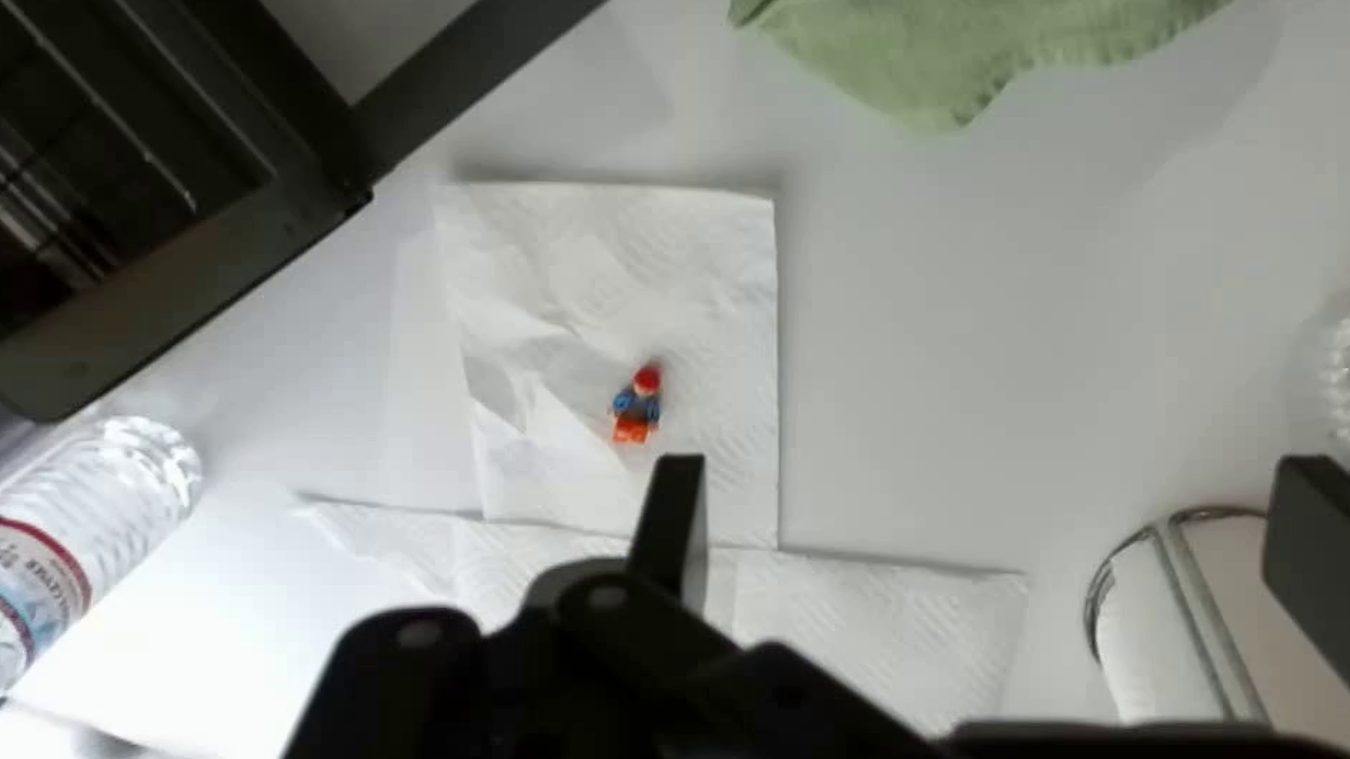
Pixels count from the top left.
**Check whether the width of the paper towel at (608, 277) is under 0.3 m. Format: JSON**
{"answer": true}

